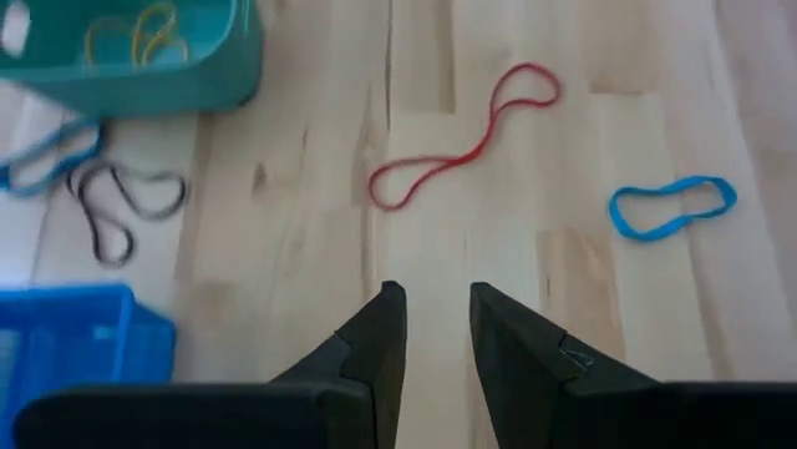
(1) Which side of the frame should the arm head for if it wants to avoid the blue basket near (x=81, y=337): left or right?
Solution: Right.
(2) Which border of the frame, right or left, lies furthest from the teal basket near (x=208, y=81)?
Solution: Right.
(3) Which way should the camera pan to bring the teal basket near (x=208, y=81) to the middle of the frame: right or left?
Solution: Left.
